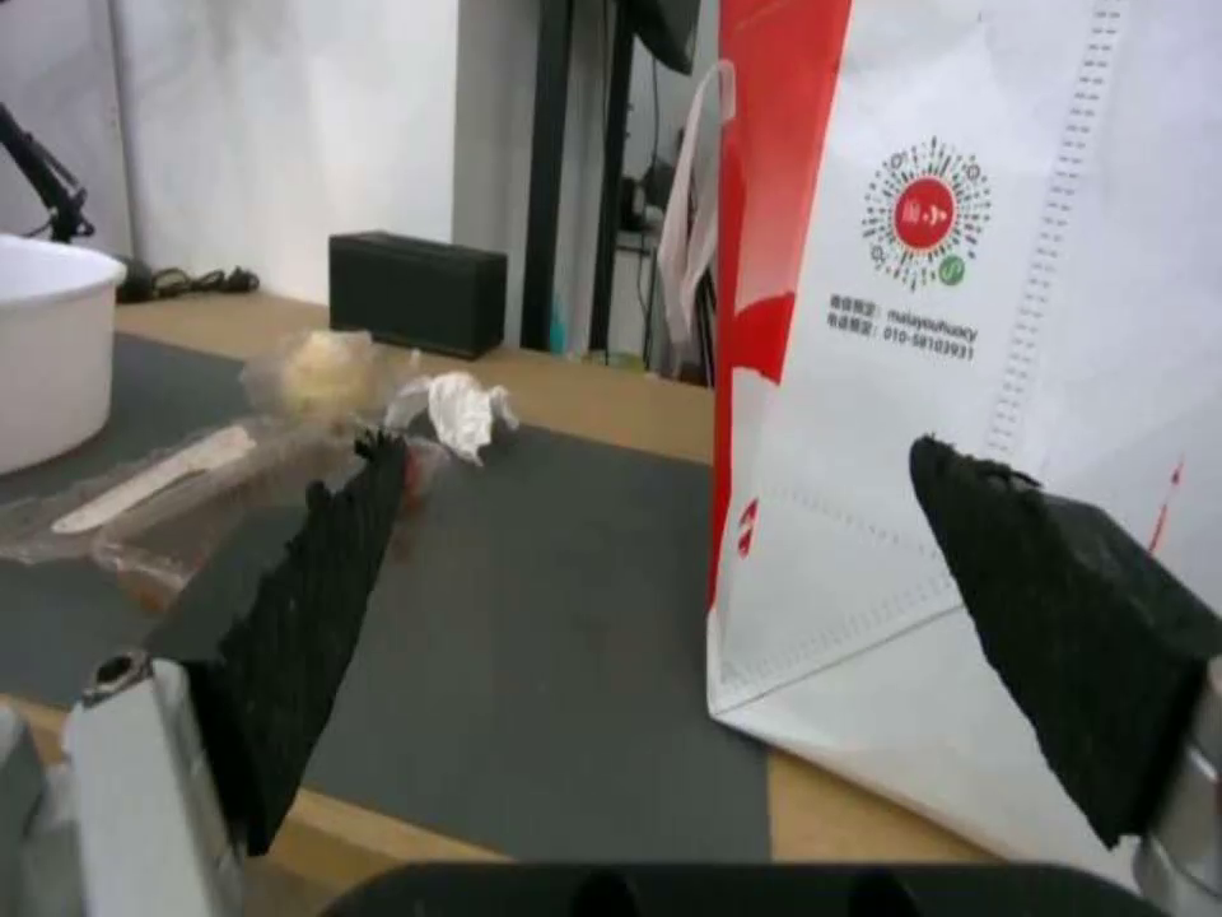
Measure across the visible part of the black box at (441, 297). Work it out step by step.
Real span ≈ 22.3 cm
Opposite edges: (329, 277), (503, 309)
Span in the image = √((503 − 329)² + (309 − 277)²) = 177 px
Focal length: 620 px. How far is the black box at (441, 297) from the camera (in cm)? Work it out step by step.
Depth = focal length × real span / span in the image = 620 × 22.3 / 177 = 78.1 cm
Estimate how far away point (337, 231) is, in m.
0.921
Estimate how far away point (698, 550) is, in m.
0.455
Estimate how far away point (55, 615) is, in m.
0.312
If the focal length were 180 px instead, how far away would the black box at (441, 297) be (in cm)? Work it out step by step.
Depth = focal length × real span / span in the image = 180 × 22.3 / 177 = 22.7 cm
